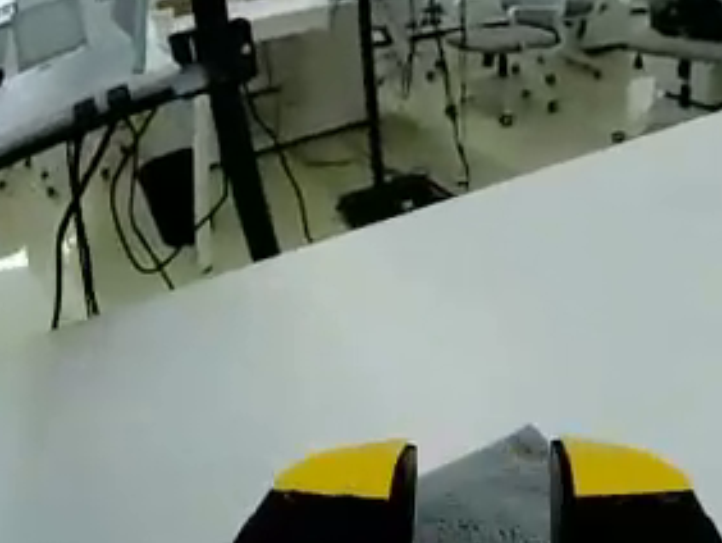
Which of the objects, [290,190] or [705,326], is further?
[290,190]

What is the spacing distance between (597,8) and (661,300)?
11.032 feet

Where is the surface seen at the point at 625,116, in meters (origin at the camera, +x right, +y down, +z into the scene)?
(1.365, -0.796, 2.494)

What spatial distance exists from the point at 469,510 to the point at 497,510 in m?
0.01

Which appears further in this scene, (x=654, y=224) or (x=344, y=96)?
(x=344, y=96)

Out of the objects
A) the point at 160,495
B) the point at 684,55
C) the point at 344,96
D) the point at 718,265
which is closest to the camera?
the point at 160,495

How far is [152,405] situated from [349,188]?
2.03 meters

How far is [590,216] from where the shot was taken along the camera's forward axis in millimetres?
341

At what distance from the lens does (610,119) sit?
98.33 inches

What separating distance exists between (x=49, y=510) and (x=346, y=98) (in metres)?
2.77

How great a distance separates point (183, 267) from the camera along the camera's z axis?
192.0 centimetres

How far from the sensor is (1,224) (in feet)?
8.74

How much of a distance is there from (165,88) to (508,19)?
9.090 ft

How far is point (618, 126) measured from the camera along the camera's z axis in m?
2.38

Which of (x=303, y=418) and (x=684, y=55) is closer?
(x=303, y=418)

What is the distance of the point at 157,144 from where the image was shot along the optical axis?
6.741 ft

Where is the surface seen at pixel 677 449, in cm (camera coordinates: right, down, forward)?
(12.3, 7.7, 18.5)

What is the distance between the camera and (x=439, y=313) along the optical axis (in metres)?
0.29

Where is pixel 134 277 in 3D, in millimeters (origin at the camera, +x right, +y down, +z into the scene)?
(-863, 44, 1935)

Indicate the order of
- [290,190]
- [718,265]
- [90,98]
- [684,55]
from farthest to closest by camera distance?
1. [290,190]
2. [684,55]
3. [90,98]
4. [718,265]

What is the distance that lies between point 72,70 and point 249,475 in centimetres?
39.9

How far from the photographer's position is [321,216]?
206.5cm

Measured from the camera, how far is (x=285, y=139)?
9.265 ft
